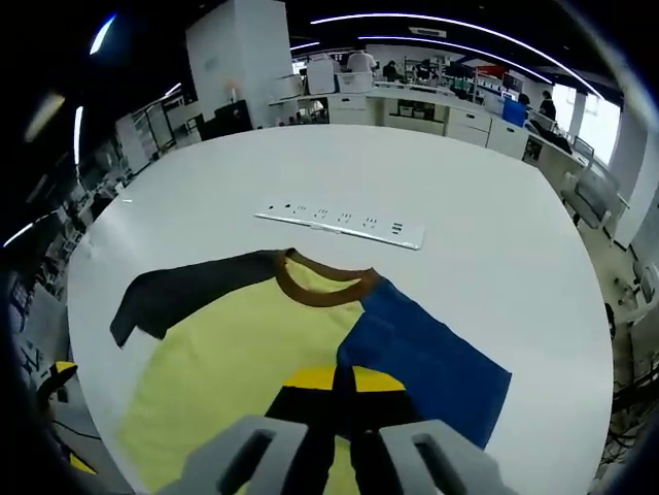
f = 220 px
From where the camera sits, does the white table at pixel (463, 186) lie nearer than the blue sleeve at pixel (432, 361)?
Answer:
no
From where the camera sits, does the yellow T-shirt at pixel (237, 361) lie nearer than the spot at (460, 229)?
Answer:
yes
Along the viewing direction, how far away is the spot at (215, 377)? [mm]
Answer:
Around 194mm.
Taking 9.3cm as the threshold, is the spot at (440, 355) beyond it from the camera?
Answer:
yes
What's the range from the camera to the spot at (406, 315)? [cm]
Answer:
That's 23.0cm.
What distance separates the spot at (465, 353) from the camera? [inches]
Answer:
It's roughly 7.6in from the lens.
